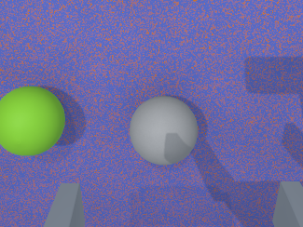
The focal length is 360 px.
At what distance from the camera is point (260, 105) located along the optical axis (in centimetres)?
32.4

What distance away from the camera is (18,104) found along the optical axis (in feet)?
0.890

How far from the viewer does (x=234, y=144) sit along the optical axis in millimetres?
349

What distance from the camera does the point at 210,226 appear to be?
0.411m

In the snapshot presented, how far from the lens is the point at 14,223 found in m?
0.407

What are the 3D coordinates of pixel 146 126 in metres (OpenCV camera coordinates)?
(-0.004, 0.010, 0.278)

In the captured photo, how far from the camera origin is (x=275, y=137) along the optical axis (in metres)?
0.344

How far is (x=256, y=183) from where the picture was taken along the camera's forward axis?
377 mm

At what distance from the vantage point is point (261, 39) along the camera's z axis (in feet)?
0.946
